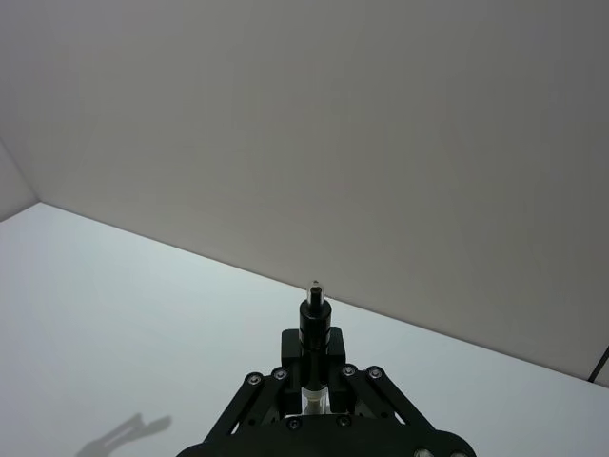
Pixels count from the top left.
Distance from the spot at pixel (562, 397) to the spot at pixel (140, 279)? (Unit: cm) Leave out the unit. 55.2
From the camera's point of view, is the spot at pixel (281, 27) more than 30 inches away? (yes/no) No
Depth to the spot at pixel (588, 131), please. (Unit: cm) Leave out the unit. 24.7
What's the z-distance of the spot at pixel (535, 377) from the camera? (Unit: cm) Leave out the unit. 37.7
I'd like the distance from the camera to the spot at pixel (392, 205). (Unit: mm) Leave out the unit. 362
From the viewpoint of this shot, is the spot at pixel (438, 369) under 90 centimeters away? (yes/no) Yes
